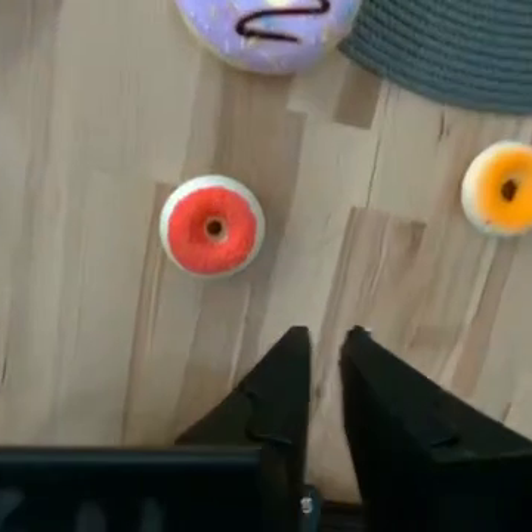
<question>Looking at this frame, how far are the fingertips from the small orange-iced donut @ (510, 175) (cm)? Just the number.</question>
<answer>18.6</answer>
